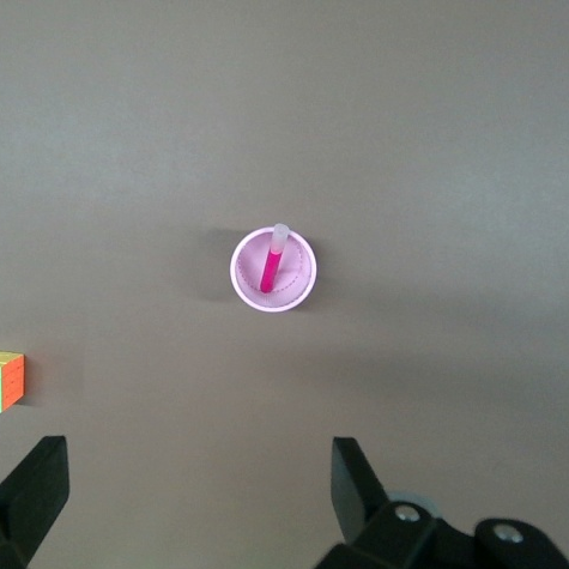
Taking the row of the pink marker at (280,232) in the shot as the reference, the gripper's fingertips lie below it.
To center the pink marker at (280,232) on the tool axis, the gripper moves 0.061 m right and 0.095 m up.
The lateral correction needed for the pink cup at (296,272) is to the right.
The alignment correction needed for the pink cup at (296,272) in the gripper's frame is 0.093 m right and 0.050 m up.
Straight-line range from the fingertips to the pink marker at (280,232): 0.334 m.
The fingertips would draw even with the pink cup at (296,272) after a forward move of 0.421 m.
